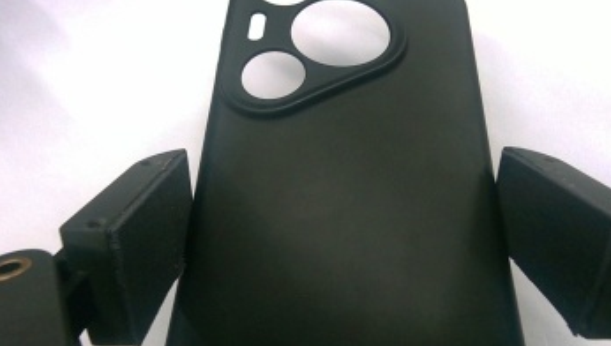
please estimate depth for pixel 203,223 94 mm
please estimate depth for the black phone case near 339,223 92 mm
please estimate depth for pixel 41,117 171 mm
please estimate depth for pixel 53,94 177 mm
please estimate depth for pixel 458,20 125 mm
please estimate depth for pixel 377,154 99 mm
